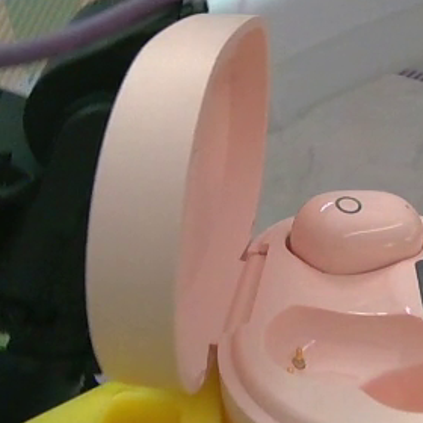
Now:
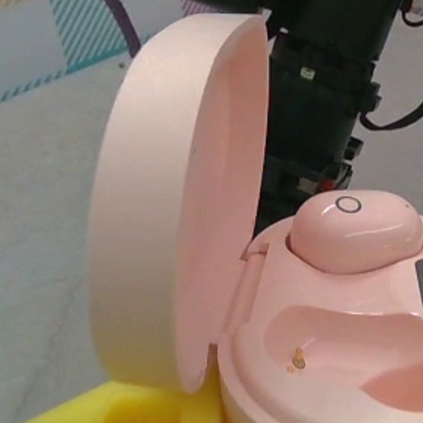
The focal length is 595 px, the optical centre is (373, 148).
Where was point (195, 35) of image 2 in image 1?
on the gripper
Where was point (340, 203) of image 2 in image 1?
moved
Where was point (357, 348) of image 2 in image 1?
moved
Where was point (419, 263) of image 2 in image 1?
on the gripper
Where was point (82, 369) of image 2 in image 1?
out of view
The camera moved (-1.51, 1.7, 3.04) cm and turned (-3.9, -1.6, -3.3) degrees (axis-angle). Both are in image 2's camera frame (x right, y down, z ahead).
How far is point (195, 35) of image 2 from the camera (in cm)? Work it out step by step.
Match in image 1: it moves with the camera, so can't triangulate
Estimated depth ≈ 6.2 cm
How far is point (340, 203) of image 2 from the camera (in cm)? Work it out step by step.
Match in image 1: it moved, so can't triangulate
Estimated depth ≈ 9.2 cm
